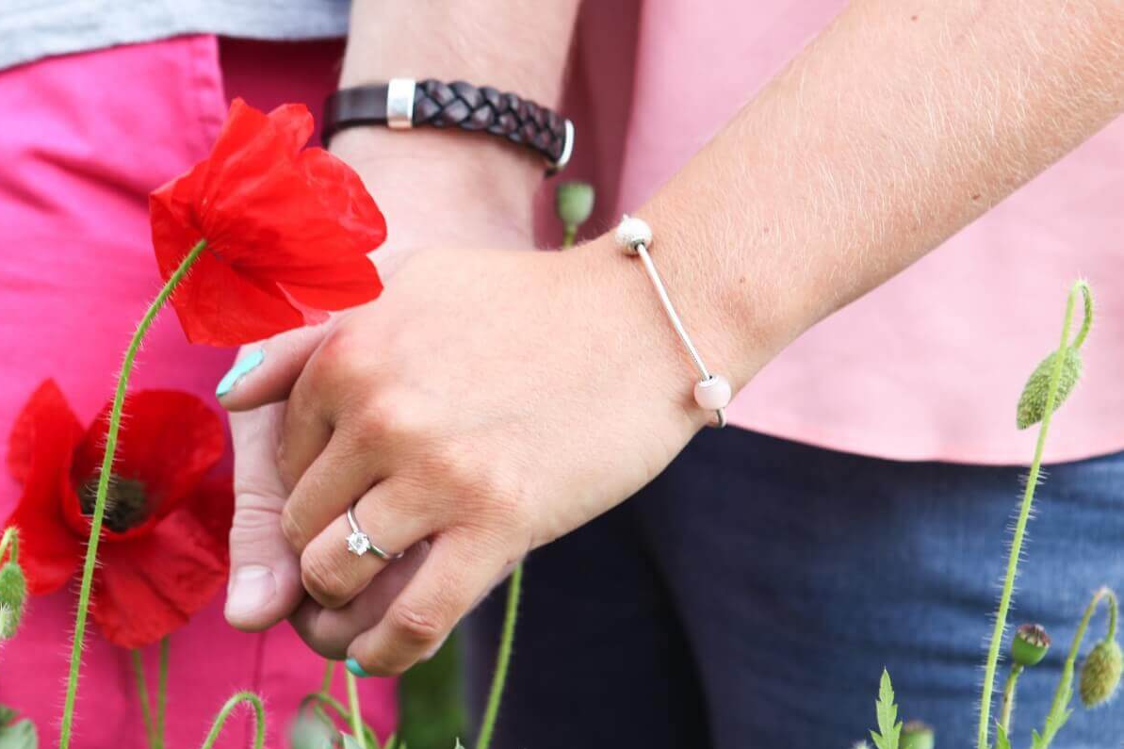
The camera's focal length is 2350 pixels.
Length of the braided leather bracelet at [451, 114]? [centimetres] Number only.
6.7

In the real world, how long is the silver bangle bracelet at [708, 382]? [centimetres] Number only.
5.7

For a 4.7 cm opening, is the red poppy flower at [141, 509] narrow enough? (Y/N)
N

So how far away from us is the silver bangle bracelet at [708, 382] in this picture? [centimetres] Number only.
57.3

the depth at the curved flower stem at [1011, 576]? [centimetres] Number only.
52.6

